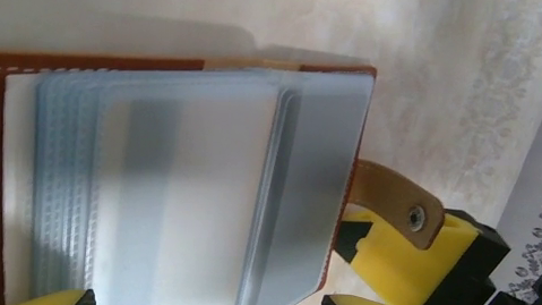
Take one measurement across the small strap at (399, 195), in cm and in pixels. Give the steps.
Actual size ≈ 1.9 cm
Edges: (384, 218), (409, 181)
Size in pixels = √((409 − 384)² + (218 − 181)²) = 45 px
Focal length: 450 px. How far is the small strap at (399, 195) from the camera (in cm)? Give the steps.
Depth = focal length × actual size / size in pixels = 450 × 1.9 / 45 = 19.0 cm
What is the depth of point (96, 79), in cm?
8.4
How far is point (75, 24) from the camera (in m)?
0.09
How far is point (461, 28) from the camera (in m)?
0.25
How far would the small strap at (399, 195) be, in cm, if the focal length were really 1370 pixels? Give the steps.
Depth = focal length × actual size / size in pixels = 1370 × 1.9 / 45 = 57.8 cm
